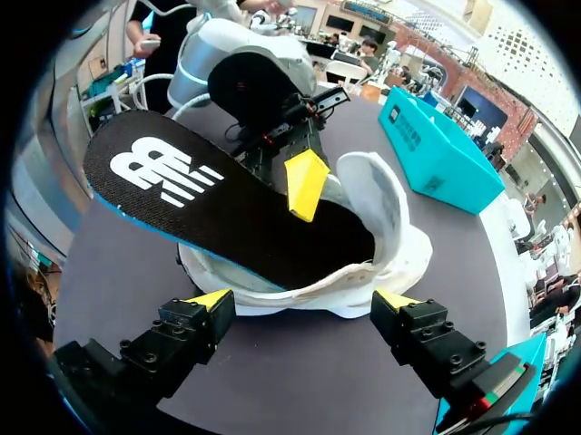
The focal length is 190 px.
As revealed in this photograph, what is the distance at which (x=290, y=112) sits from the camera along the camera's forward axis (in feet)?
0.446

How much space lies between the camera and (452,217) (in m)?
0.361

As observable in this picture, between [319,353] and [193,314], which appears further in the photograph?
[319,353]

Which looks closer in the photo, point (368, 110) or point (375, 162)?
point (375, 162)

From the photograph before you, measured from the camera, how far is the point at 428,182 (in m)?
0.337

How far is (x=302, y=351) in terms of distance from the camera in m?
0.171

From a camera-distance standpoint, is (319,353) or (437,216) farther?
(437,216)

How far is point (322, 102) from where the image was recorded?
0.137 metres

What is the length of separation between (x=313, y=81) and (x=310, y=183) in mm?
190

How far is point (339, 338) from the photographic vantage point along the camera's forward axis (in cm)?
18.5

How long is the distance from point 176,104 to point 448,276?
22.76 inches

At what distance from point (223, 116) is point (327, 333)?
18.76 inches

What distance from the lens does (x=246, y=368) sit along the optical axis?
14.8 cm

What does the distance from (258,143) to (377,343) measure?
0.845ft

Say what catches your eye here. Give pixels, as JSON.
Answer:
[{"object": "raised insole", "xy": [209, 199]}, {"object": "shoe", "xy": [390, 227]}]

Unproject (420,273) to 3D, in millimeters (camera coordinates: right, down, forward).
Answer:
(139, 60, 191)

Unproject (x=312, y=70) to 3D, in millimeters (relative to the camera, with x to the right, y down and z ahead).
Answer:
(12, -199, 190)

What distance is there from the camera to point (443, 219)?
343 millimetres
